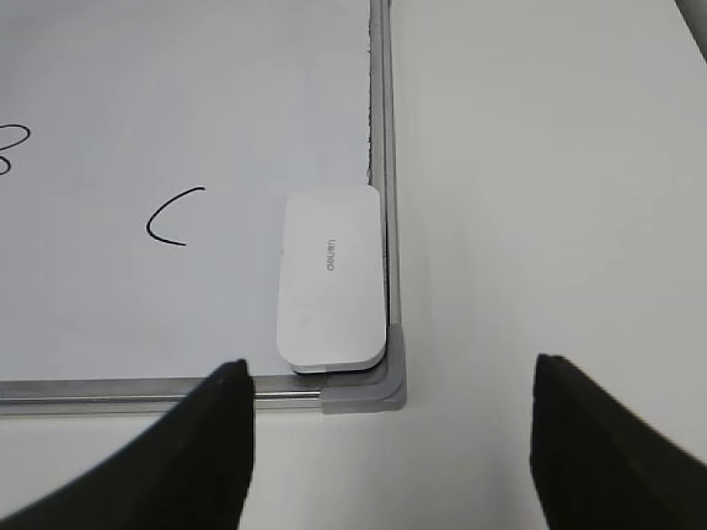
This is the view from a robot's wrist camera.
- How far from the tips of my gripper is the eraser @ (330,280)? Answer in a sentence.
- The eraser @ (330,280) is located 10.4 inches from the end effector's fingertips.
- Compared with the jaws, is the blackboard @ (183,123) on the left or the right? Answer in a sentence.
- To center on the blackboard @ (183,123), the arm must translate left.
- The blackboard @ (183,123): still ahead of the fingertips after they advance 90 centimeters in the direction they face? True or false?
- False
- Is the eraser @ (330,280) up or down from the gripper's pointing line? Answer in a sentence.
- To aim directly at the eraser @ (330,280), the end effector must shift, in its own frame, down.
